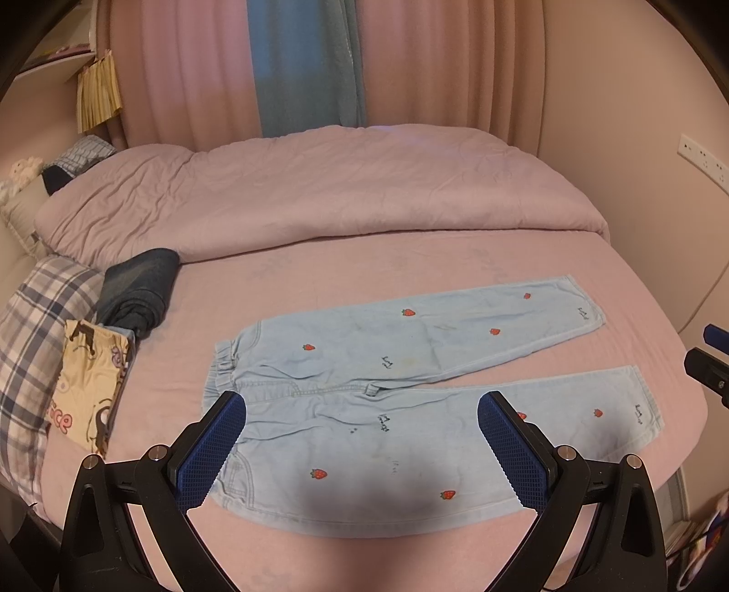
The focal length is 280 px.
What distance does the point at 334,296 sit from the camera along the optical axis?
472mm

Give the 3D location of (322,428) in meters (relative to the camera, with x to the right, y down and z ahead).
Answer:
(-0.052, 0.151, 0.319)

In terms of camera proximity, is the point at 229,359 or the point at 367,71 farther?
the point at 367,71

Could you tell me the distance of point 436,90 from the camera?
90.5cm

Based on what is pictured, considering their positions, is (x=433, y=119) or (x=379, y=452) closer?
(x=379, y=452)

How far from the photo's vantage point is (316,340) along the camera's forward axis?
0.411m

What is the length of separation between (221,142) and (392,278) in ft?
3.372

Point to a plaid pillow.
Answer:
[32,346]

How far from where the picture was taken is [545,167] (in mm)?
747

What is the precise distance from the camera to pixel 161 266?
0.436m

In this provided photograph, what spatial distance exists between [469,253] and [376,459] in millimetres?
432

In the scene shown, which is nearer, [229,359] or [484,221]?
[229,359]

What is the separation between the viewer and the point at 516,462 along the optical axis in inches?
2.82

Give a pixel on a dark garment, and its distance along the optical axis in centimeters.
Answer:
(137, 291), 38.1 centimeters

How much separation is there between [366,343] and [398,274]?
160 millimetres

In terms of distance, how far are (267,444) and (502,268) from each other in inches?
20.08

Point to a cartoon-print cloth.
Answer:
(87, 386)

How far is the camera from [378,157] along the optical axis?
0.745 meters

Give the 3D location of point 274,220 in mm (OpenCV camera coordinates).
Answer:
(-179, -168, 518)

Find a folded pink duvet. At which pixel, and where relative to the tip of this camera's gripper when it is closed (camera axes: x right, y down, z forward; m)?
[319,200], offset (-0.096, -0.254, 0.422)

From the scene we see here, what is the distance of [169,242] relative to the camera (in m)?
0.495
